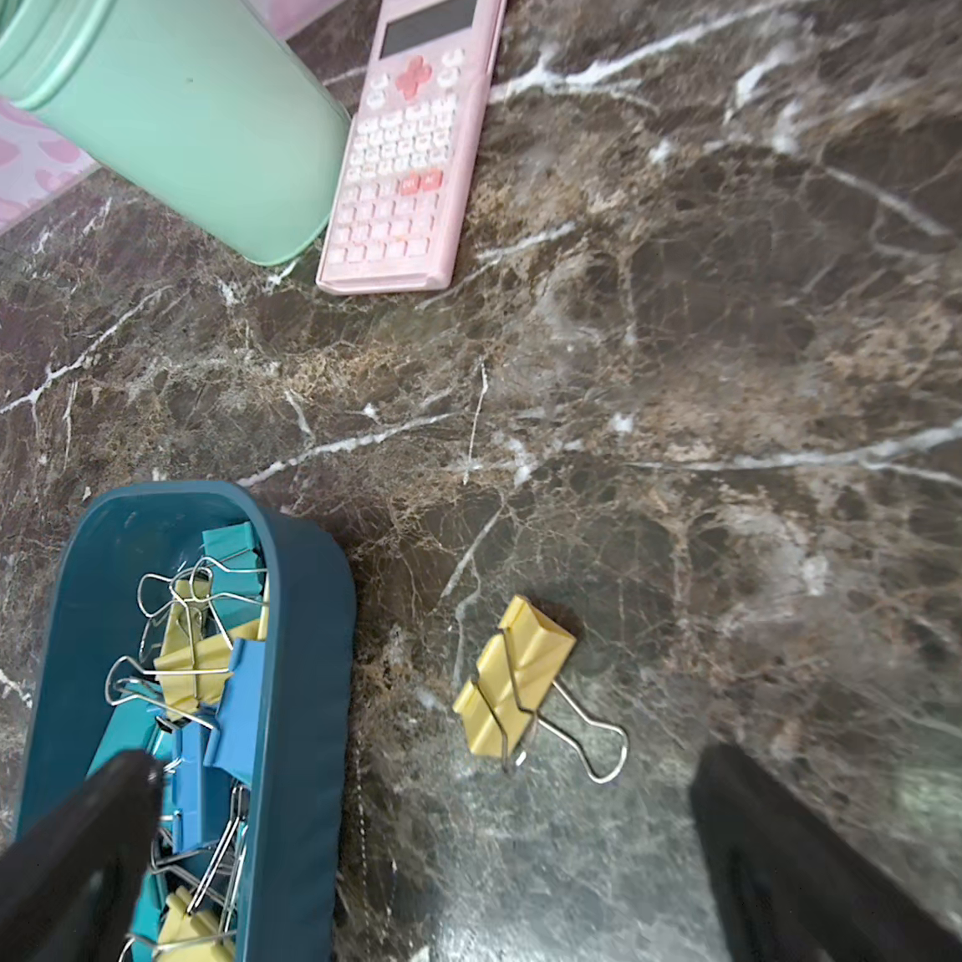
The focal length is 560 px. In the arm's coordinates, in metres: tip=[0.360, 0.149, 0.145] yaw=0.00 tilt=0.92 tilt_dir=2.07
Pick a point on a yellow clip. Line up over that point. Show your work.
Yellow clip: pixel (526, 629)
Spot straight below the gripper: (612, 719)
Offset right in the picture ~ -0.023 m
Offset up in the picture ~ 0.028 m
Picture right, in the arm's axes = (cos(yaw), sin(yaw)) = (cos(0.00), sin(0.00)) = (1.000, 0.000)
Picture up, in the arm's axes = (-sin(yaw), cos(yaw)) = (0.000, 1.000)
Move = offset right * picture right + offset up * picture up = -0.023 * (1.000, 0.000) + 0.028 * (0.000, 1.000) = (-0.023, 0.028) m
Target = tip + move = (0.360, 0.149) + (-0.023, 0.028) = (0.337, 0.177) m
Distance to move = sqrt((-0.023)**2 + 0.028**2) = 0.036 m
Already lined up (within 0.02 m)? 0.036 >= 0.02, so no
